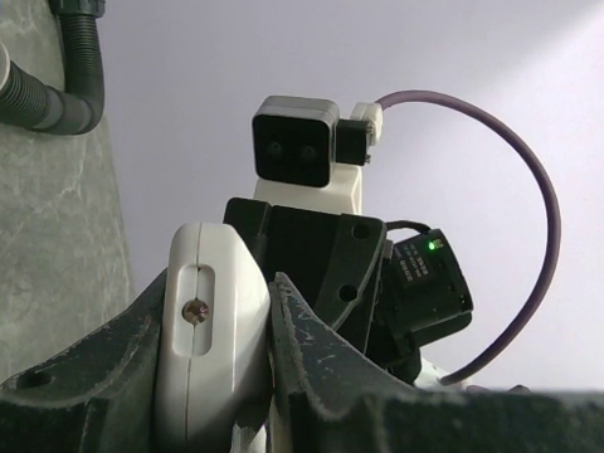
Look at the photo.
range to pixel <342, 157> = 28.9 cm.
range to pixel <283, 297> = 12.7 cm.
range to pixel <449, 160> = 90.1 cm.
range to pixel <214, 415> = 9.2 cm.
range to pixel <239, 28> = 90.3 cm.
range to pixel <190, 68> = 89.0 cm.
